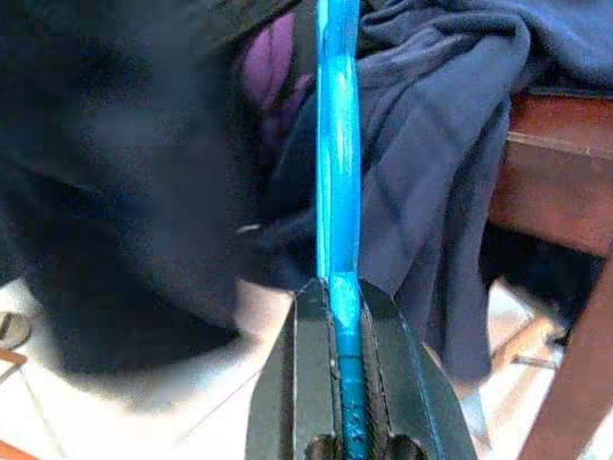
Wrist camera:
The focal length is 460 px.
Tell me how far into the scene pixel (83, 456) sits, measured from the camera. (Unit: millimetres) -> 902 mm
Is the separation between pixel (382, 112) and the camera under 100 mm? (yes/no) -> no
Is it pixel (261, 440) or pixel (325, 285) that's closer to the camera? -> pixel (261, 440)
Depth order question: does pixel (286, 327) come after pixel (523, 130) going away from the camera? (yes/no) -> no
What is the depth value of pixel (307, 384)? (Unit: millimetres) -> 73 mm
